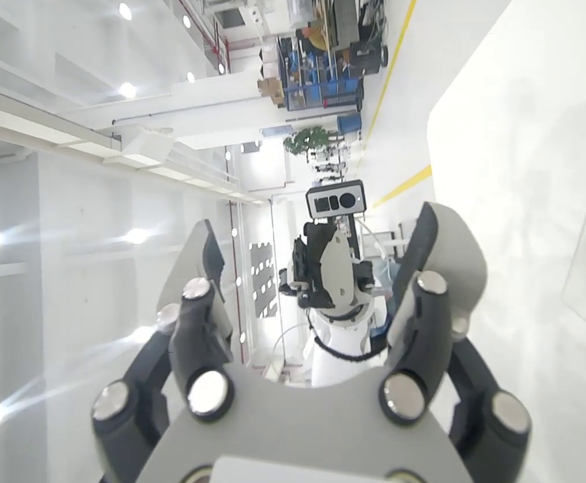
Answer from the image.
Question: How far back from pixel (65, 128) is pixel (99, 265) along the optical axis? Measure in centimetres.
Answer: About 62 cm

Question: Which is closer to the camera if you compare pixel (294, 21) and pixel (186, 61)?
Answer: Pixel (294, 21)

Question: Let me know the depth of pixel (63, 406). Measure in centimetres.
Answer: About 402 cm

Question: Quick one: pixel (60, 85) or pixel (208, 322), which is farther out from the camera?
Answer: Pixel (60, 85)

Question: Pixel (294, 21) and pixel (65, 128): distance? Measure in centimetres.
Answer: About 384 cm

Question: Give me the direct distance from pixel (186, 61) to pixel (60, 85). Measure in centimetres.
Answer: About 302 cm

Question: Calculate the distance from pixel (63, 406) to pixel (99, 265). Measure in centimetres.
Answer: About 197 cm

